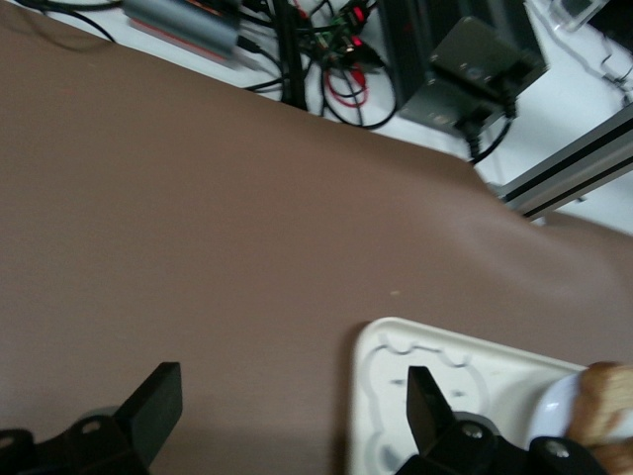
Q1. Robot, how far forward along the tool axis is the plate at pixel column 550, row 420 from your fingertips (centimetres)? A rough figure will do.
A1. ~14 cm

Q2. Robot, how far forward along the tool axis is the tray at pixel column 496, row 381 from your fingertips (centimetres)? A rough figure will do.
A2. ~16 cm

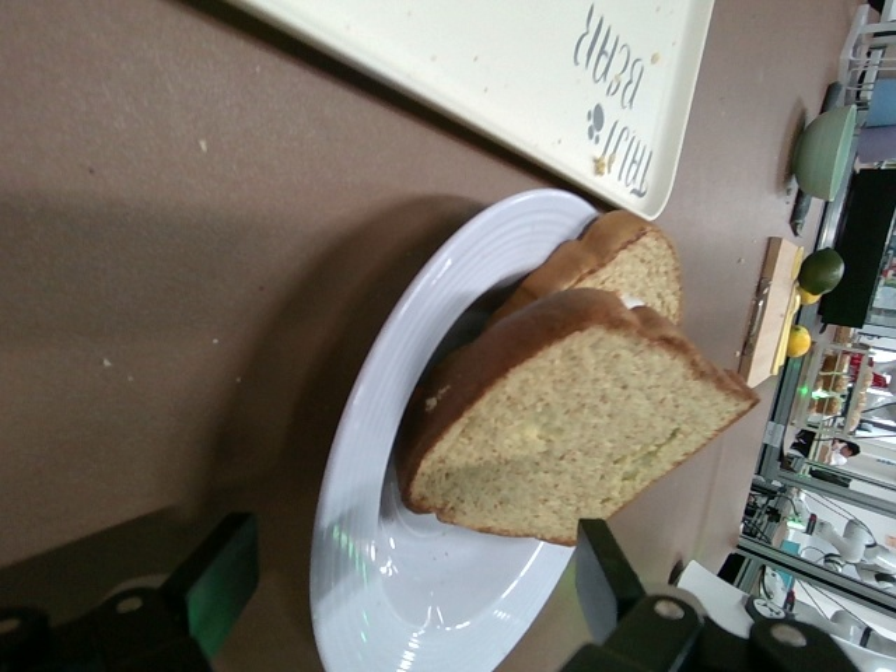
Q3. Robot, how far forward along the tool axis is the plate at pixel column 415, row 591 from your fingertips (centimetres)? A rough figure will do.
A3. ~5 cm

